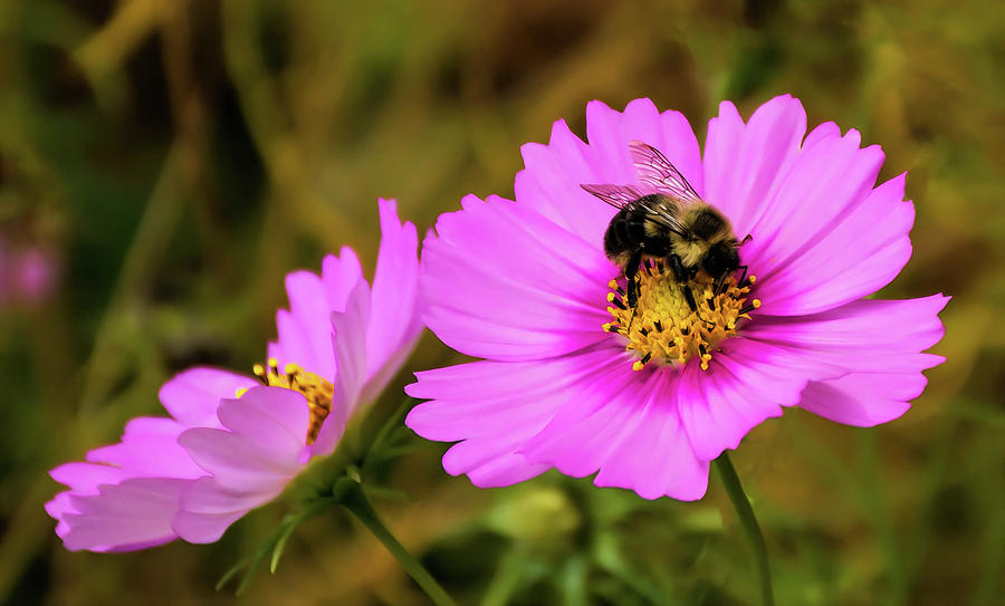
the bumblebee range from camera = 7.3 in.
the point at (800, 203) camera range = 6.8 in.
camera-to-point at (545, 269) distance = 7.1 in.
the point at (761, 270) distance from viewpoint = 7.2 in.
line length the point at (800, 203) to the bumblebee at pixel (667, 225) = 0.8 in.
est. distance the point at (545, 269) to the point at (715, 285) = 0.8 in.
